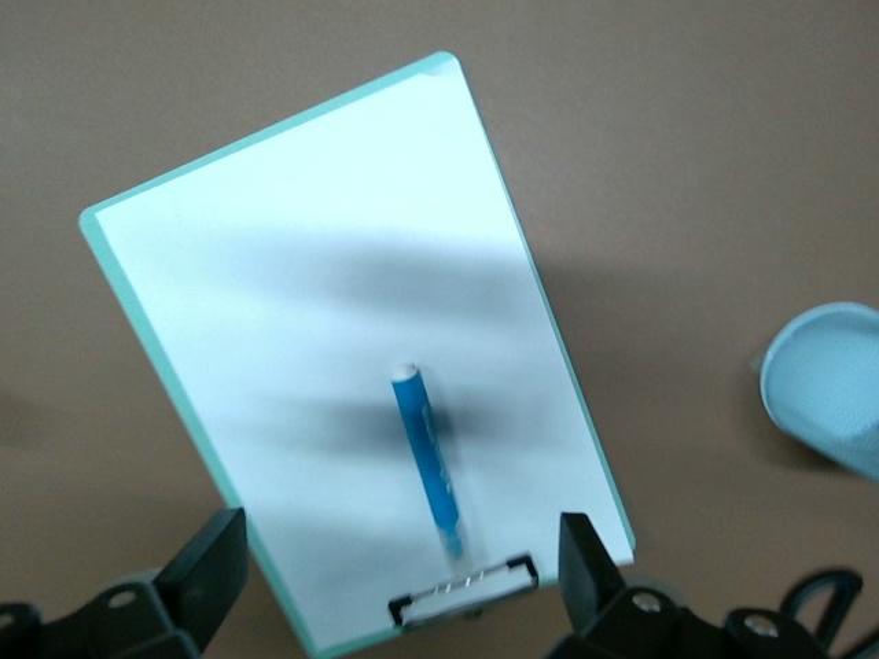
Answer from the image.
<question>How much approach distance remains between the fingertips and the marker near x=427, y=460? A rough figure will do.</question>
<answer>0.13 m.</answer>
